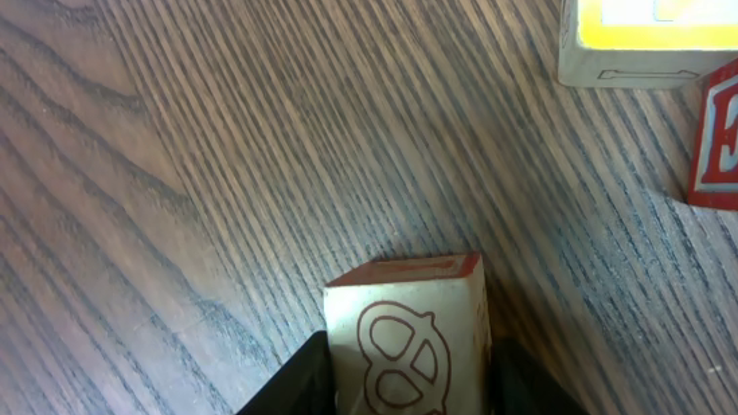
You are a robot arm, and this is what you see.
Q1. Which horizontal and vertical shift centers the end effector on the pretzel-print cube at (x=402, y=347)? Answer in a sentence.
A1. Adjust 0.2 inches left and 0.3 inches up.

